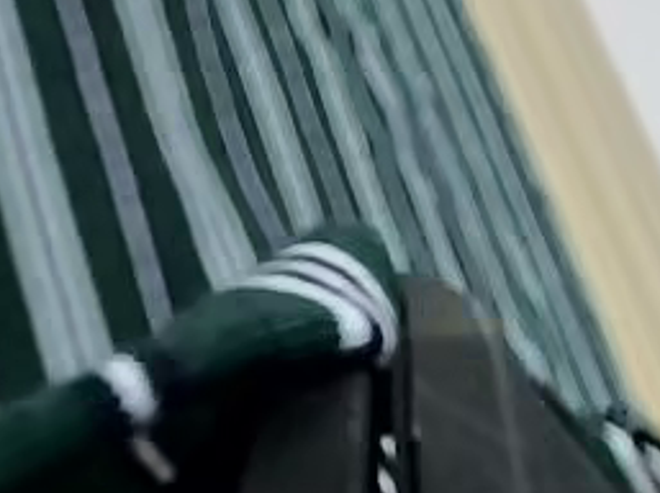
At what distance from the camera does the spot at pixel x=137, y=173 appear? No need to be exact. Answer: That's 18 cm.
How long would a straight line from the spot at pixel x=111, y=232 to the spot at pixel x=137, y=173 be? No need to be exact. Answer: Around 2 cm.
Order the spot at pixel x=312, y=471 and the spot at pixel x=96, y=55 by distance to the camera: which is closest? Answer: That's the spot at pixel x=312, y=471.
